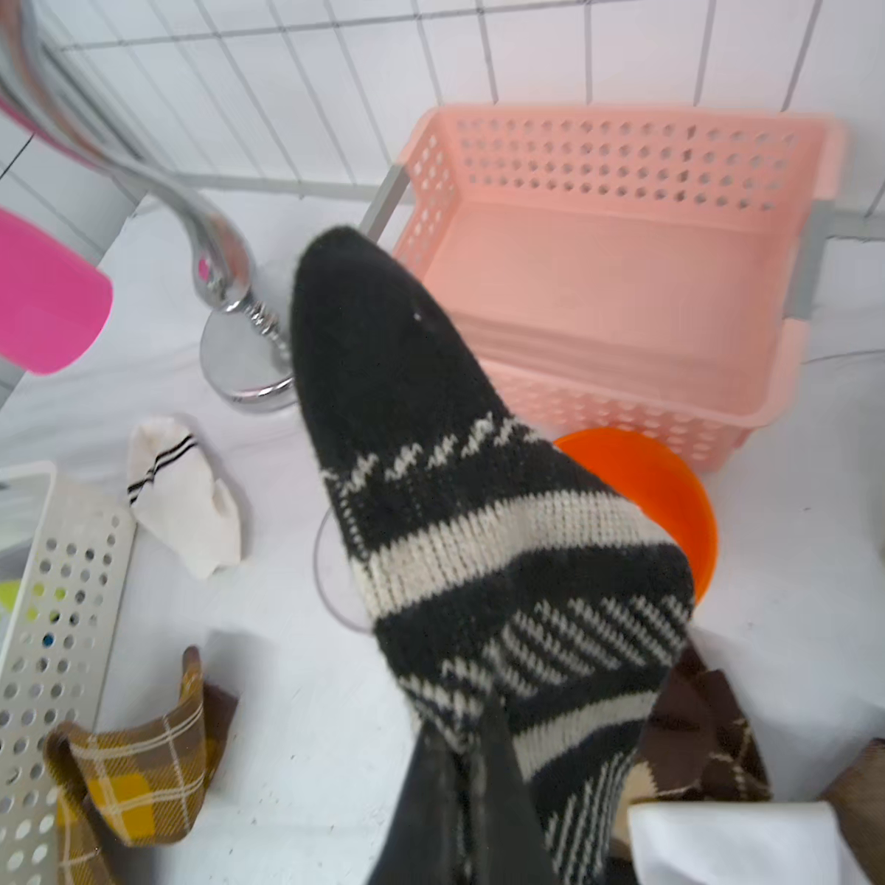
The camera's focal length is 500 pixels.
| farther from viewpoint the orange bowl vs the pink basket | The pink basket |
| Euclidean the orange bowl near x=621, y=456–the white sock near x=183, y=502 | 0.35 metres |
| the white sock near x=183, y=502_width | 0.08 metres |
